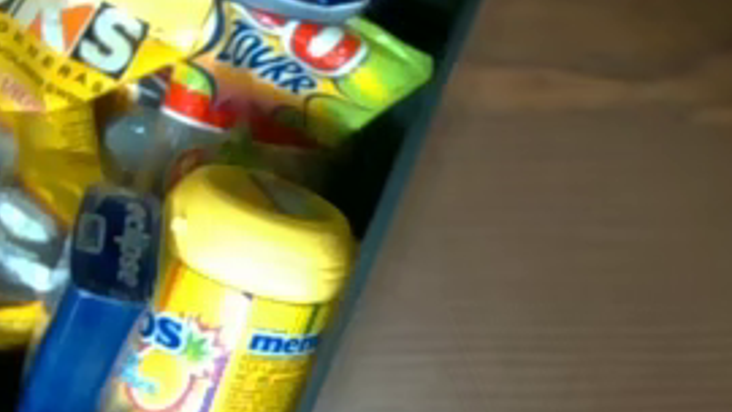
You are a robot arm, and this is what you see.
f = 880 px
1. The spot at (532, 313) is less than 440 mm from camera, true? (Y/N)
Y
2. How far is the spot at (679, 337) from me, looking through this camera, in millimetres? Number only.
320
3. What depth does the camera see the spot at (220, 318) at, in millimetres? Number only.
237
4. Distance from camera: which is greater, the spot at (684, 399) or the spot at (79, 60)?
spot at (684, 399)
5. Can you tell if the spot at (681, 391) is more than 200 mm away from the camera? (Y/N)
Y
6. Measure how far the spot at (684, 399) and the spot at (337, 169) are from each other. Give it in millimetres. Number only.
157
